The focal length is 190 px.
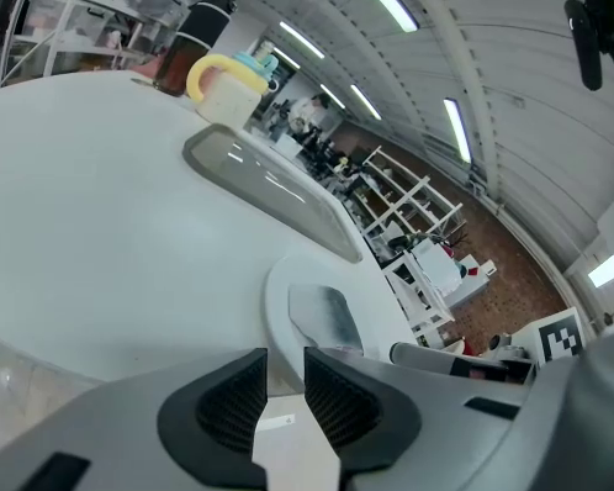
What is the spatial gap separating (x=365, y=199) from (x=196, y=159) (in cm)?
482.4

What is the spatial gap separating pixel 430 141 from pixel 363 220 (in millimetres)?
2407

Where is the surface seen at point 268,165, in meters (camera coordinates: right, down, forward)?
(-0.081, -0.173, 0.381)

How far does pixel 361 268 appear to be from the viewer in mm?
379

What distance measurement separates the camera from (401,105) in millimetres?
3452

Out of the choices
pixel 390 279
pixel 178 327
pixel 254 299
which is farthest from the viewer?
pixel 390 279

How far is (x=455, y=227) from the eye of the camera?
320.5 cm

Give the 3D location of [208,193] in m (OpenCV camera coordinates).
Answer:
(-0.104, -0.058, 0.182)

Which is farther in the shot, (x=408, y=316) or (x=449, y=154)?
(x=449, y=154)

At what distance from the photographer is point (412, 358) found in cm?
14.4

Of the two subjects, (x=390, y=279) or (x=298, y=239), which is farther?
(x=390, y=279)

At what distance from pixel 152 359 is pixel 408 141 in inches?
228.34

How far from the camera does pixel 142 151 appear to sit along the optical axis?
14.4 centimetres

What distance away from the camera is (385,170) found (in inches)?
175.94

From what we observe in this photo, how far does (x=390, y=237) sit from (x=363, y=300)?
3.272 m

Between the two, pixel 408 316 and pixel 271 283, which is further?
pixel 408 316

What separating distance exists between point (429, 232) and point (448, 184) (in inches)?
55.32

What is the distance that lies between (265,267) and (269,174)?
23.9 centimetres

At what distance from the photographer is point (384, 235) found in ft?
10.858

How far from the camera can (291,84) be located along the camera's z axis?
15.981 ft

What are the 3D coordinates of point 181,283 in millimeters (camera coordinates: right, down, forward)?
(-81, 24, 105)

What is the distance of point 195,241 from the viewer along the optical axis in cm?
13.3

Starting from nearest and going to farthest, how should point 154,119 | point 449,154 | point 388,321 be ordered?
point 154,119, point 388,321, point 449,154
